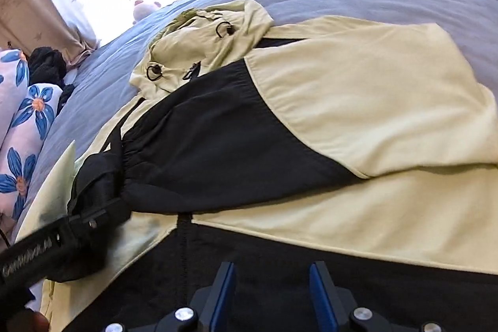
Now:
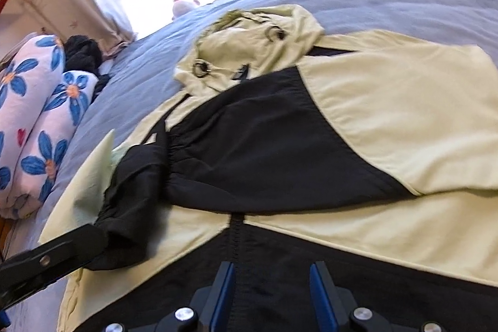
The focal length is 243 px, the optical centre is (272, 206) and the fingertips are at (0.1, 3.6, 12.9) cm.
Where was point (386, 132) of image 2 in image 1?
[333, 117]
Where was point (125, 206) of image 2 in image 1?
[84, 216]
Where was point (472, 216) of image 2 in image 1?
[430, 196]
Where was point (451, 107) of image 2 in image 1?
[405, 85]
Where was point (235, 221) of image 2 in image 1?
[183, 221]
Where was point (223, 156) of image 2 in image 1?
[172, 157]
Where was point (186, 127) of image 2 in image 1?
[138, 131]
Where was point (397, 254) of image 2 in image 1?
[345, 243]
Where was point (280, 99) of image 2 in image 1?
[226, 94]
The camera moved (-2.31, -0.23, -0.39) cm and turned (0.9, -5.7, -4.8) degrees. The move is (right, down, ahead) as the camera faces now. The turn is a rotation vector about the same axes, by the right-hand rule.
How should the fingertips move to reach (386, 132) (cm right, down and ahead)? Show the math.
Same point in image 1: (333, 117)
Lens distortion: too large to triangulate
Estimated depth ≈ 17.9 cm
Right of the camera ≈ 9.4 cm
Down from the camera ≈ -6.1 cm
From the fingertips = (right, down, depth) - fingertips = (9.4, -6.1, 17.9) - (0.1, 3.6, 12.9) = (9.3, -9.7, 5.0) cm
If I closed now, would that point be between the fingertips? no
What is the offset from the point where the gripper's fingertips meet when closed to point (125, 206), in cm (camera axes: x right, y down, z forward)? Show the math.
Same point in image 1: (84, 216)
Lens distortion: too large to triangulate
Estimated depth ≈ 21.6 cm
Right of the camera ≈ -15.1 cm
Down from the camera ≈ 0.0 cm
From the fingertips = (right, down, depth) - fingertips = (-15.1, 0.0, 21.6) - (0.1, 3.6, 12.9) = (-15.2, -3.6, 8.7) cm
If I closed now, would that point be between the fingertips? no
